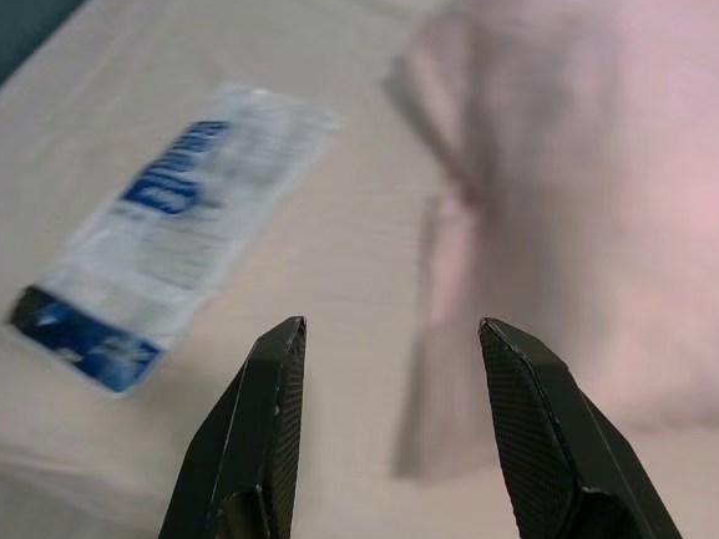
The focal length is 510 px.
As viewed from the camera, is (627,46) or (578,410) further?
(627,46)

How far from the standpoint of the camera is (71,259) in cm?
46.6

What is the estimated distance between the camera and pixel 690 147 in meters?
0.281

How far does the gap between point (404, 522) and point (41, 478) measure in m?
0.294

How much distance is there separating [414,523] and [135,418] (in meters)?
0.218

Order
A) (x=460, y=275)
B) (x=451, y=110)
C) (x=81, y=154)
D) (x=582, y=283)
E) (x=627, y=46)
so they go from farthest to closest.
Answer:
(x=81, y=154) → (x=451, y=110) → (x=460, y=275) → (x=627, y=46) → (x=582, y=283)

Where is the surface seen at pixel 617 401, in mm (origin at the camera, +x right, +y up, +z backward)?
(128, -66, -254)

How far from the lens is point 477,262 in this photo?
38.3 centimetres

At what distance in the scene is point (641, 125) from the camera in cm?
29.3

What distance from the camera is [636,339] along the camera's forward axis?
0.823ft

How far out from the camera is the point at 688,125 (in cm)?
28.8

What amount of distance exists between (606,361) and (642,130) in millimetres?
137

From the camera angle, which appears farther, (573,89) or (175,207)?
(175,207)

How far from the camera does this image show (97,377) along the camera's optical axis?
383 mm

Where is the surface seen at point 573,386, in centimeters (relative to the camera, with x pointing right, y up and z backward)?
(3.5, -1.9, -8.3)

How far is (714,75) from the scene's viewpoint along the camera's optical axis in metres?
0.304

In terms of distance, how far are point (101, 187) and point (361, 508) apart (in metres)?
0.405

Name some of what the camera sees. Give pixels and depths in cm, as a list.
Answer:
- pink pillow (577, 197): 29.3 cm
